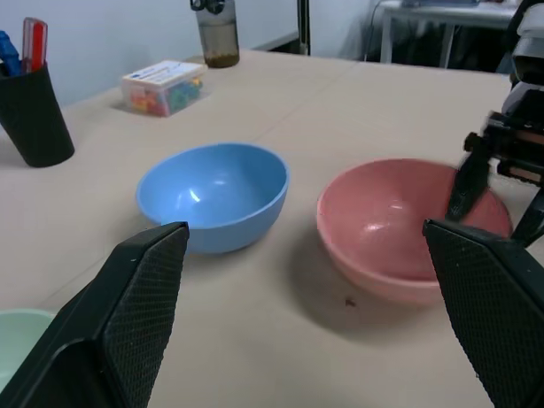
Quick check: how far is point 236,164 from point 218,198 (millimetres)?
40 millimetres

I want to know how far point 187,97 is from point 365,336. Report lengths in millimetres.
508 millimetres

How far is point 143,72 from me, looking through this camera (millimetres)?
605 millimetres

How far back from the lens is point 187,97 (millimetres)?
607 millimetres

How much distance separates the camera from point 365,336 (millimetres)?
234 millimetres

